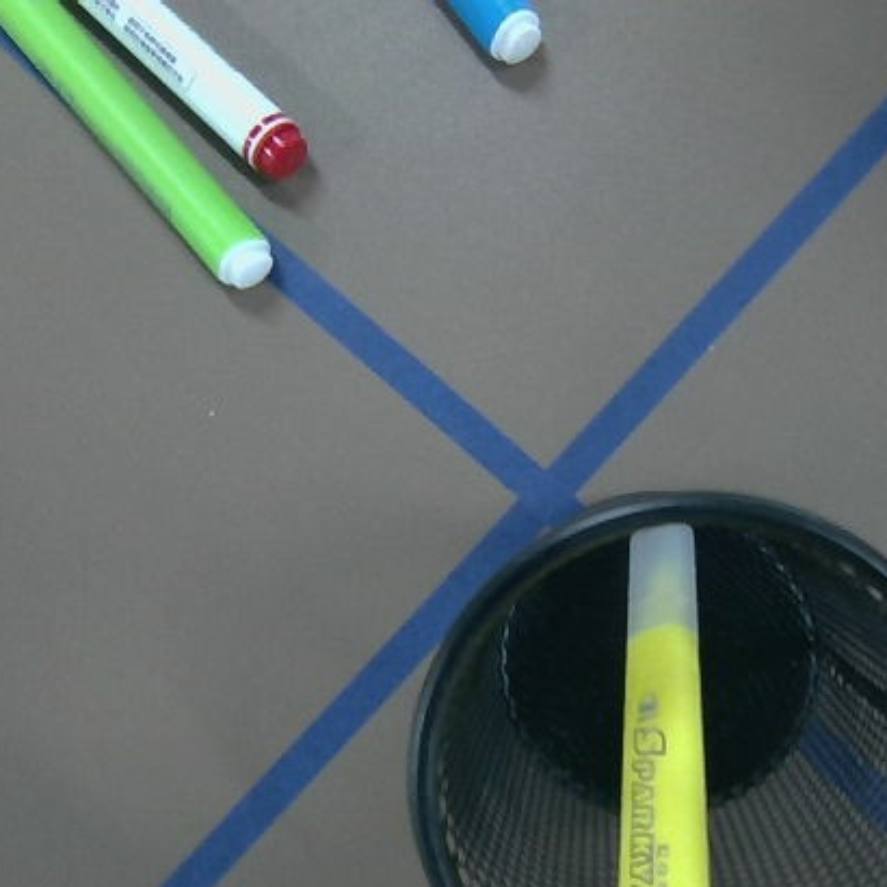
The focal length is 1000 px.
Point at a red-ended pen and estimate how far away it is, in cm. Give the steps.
Position in the image: (219, 96)
Opposite edges: (178, 95), (217, 54)
Span in the image = √((217 − 178)² + (95 − 54)²) = 57 px
Physical span ≈ 1.4 cm
Depth = focal length × physical span / span in the image = 1000 × 1.4 / 57 = 24.6 cm
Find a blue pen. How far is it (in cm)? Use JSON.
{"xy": [494, 33], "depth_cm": 25.6}
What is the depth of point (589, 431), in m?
0.26
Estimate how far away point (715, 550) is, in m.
0.26
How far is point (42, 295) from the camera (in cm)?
26.3
